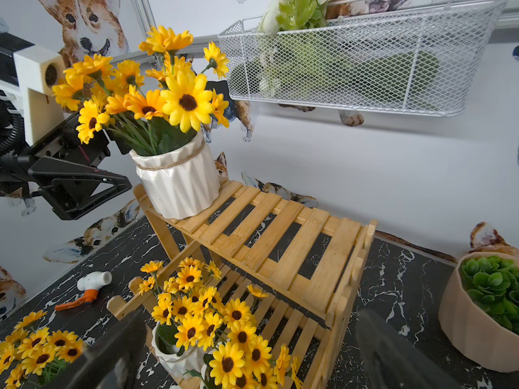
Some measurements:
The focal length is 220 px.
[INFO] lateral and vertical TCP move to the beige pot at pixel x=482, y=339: 32.2cm to the right / 21.4cm down.
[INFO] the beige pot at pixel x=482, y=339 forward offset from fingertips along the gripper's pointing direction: 12.9cm.
